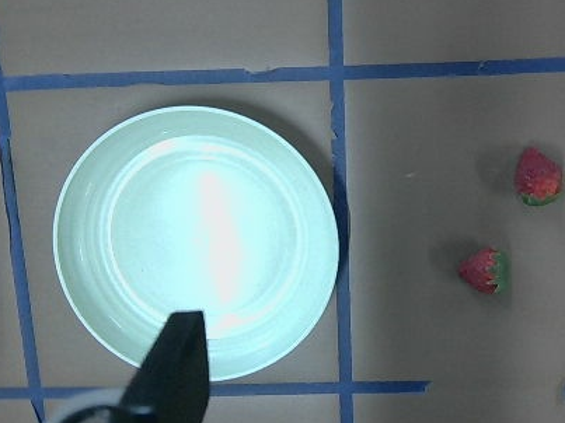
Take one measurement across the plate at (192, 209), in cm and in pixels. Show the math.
Real size ≈ 19.7 cm
Edges: (55, 213), (336, 268)
Size in pixels = √((336 − 55)² + (268 − 213)²) = 286 px
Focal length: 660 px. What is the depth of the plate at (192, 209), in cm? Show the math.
Distance from the camera = focal length × real size / size in pixels = 660 × 19.7 / 286 = 45.5 cm
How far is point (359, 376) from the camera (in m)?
0.49
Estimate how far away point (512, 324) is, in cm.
48.3
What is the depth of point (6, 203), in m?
0.47
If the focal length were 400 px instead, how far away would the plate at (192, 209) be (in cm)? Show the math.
Distance from the camera = focal length × real size / size in pixels = 400 × 19.7 / 286 = 27.6 cm
